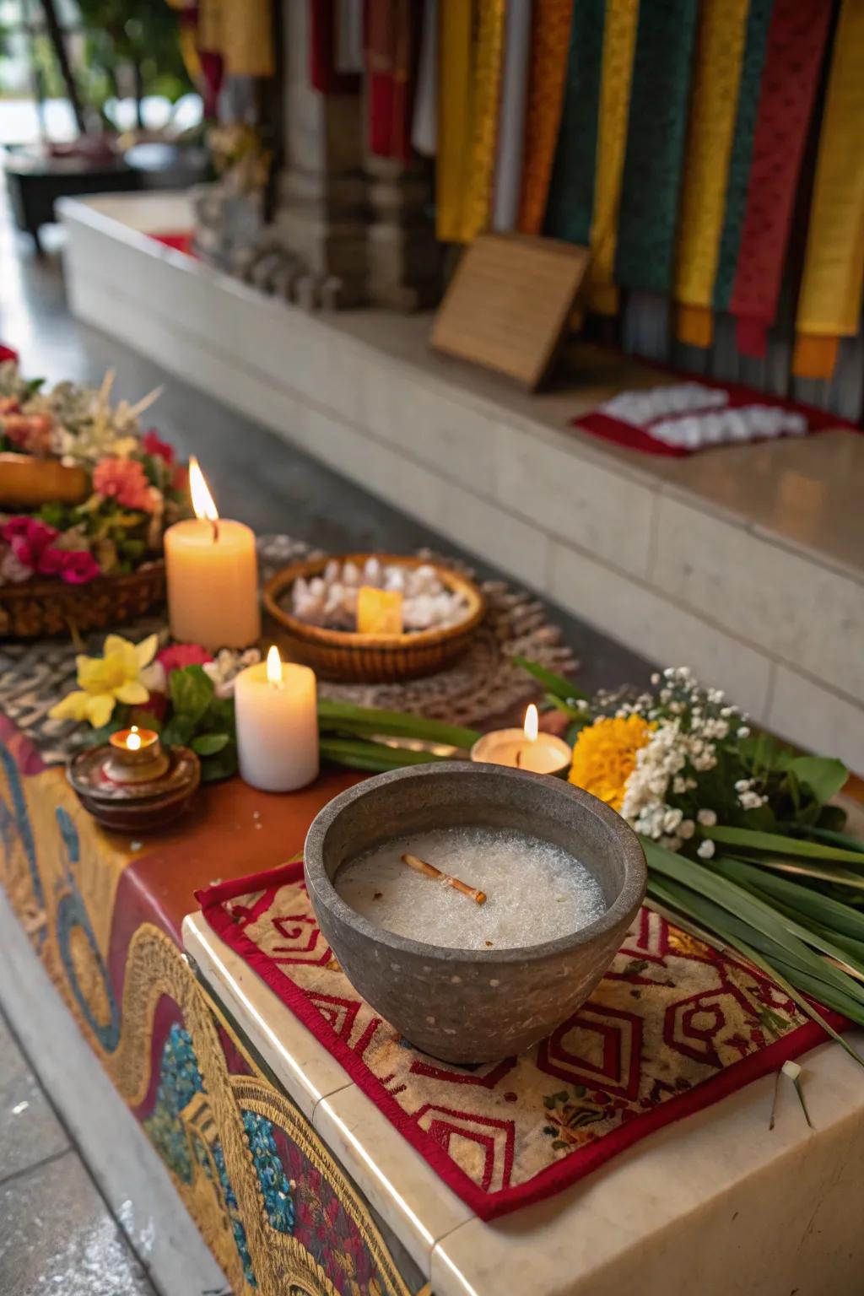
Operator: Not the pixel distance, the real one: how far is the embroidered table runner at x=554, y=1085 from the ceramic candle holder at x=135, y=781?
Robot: 395 mm
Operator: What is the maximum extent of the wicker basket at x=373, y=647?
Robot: 163 mm
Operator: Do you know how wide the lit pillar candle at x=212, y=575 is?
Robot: 73 mm
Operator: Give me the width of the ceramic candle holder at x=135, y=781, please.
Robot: 88 mm
